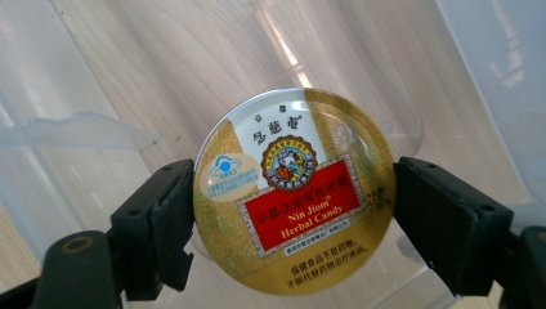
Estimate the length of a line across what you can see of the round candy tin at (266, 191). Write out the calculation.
Real size ≈ 6.3 cm
Endpoints: (193, 191), (394, 191)
Apparent size = 394 - 193 = 201 px
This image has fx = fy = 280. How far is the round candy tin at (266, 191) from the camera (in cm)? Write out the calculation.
Distance = focal length * real size / apparent size = 280 * 6.3 / 201 = 8.8 cm
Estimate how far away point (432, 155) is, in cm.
19.6
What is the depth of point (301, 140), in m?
0.086
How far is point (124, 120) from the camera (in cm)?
16.3
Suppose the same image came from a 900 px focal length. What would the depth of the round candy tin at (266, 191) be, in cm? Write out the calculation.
Distance = focal length * real size / apparent size = 900 * 6.3 / 201 = 28.2 cm
